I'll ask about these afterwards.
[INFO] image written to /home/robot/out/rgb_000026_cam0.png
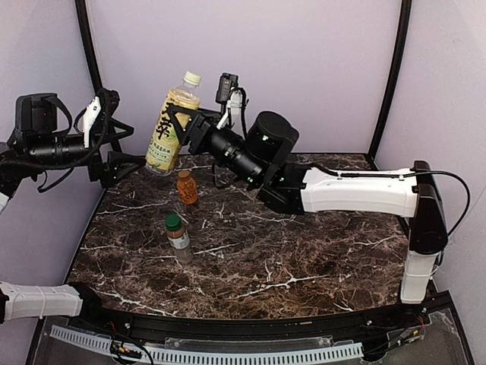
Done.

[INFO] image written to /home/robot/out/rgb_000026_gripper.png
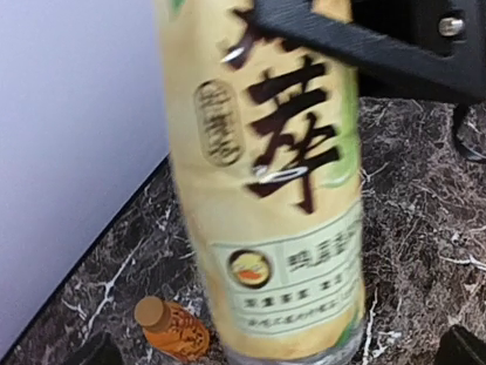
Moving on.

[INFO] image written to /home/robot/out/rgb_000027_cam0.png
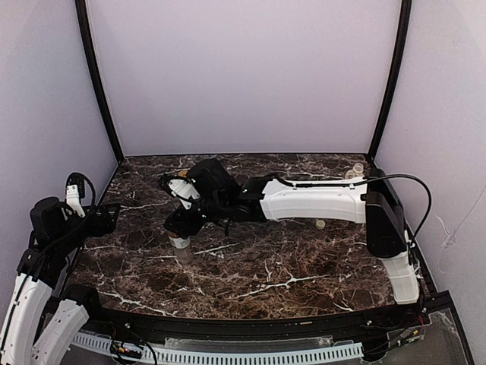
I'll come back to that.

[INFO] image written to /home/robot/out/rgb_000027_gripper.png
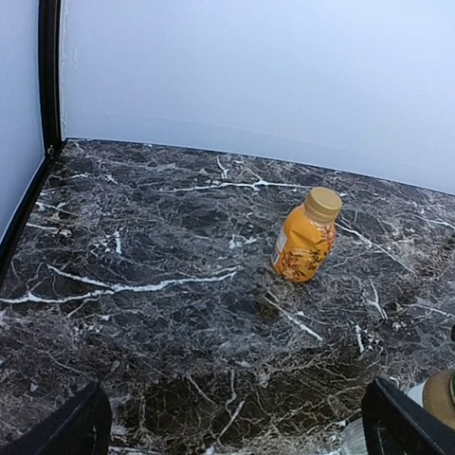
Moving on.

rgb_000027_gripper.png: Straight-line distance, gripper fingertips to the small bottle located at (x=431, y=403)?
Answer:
Around 16.8 cm, I'd say.
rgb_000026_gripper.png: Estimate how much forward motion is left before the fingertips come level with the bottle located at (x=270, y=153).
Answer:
It's 4.0 cm.
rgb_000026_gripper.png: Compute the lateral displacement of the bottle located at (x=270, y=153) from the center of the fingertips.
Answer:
0.3 cm to the left or so.
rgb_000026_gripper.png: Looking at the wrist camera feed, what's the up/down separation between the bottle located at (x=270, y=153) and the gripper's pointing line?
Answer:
You need 3.8 cm up.
